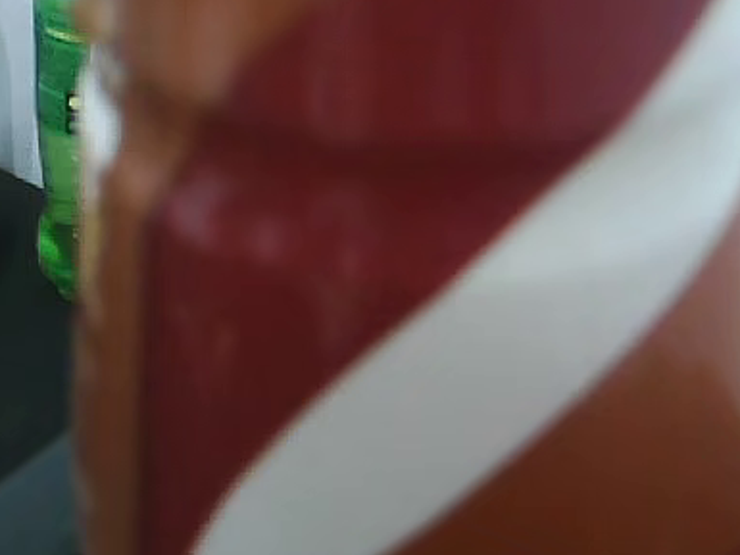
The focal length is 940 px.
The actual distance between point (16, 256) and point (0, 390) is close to 10.6 cm.
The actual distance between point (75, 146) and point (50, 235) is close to 5.8 cm.
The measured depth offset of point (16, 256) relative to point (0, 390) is 8.6 cm.
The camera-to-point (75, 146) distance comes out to 42.0 cm.
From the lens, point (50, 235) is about 46.0 cm away.
